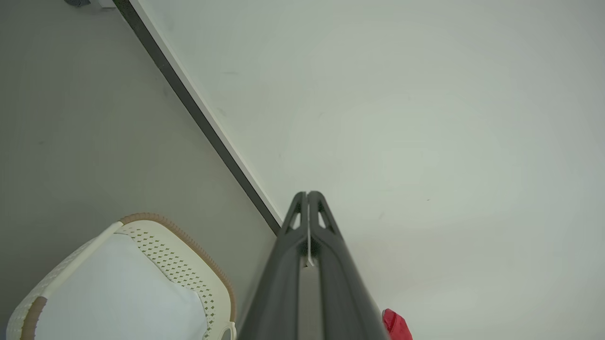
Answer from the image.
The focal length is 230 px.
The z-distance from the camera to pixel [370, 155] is 713 mm.
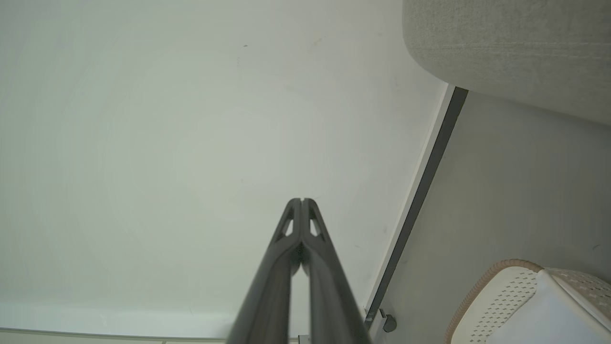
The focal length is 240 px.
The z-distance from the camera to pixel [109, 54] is 522 mm.
